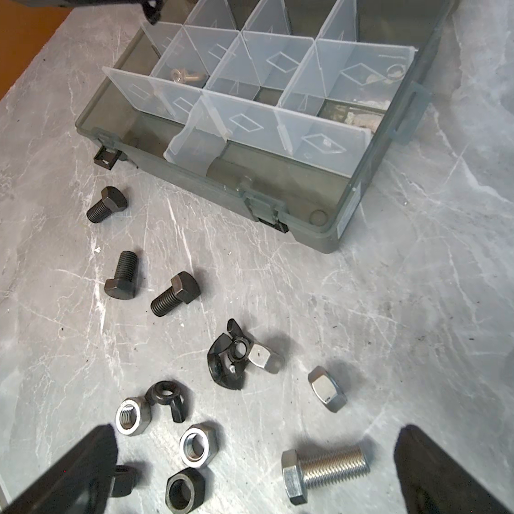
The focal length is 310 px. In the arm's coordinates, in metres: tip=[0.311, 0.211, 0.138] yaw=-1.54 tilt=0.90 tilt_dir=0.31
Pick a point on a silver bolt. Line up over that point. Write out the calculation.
Silver bolt: at (335, 466)
Where the gripper would land: (314, 417)
Offset right in the image ≈ 0.012 m
Offset up in the image ≈ -0.023 m
Image right, in the arm's axes = (cos(yaw), sin(yaw)) = (cos(-1.54), sin(-1.54)) = (0.031, -1.000)
Image up, in the arm's axes = (-sin(yaw), cos(yaw)) = (1.000, 0.031)
Move = offset right * image right + offset up * image up = 0.012 * (0.031, -1.000) + (-0.023) * (1.000, 0.031) = (-0.023, -0.013) m
Target = tip + move = (0.311, 0.211) + (-0.023, -0.013) = (0.288, 0.198) m
Length of the move = sqrt((-0.023)^2 + (-0.013)^2) = 0.026 m
Lined up before moving (within 0.02 m)? 0.026 >= 0.02, so no
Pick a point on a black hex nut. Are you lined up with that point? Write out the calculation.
Black hex nut: at (186, 485)
Where the gripper would land: (314, 417)
Offset right in the image ≈ -0.094 m
Offset up in the image ≈ -0.042 m
Image right, in the arm's axes = (cos(yaw), sin(yaw)) = (cos(-1.54), sin(-1.54)) = (0.031, -1.000)
Image up, in the arm's axes = (-sin(yaw), cos(yaw)) = (1.000, 0.031)
Move = offset right * image right + offset up * image up = -0.094 * (0.031, -1.000) + (-0.042) * (1.000, 0.031) = (-0.045, 0.093) m
Target = tip + move = (0.311, 0.211) + (-0.045, 0.093) = (0.266, 0.304) m
Length of the move = sqrt((-0.045)^2 + 0.093^2) = 0.103 m
Lined up (within 0.02 m)? 0.103 >= 0.02, so no
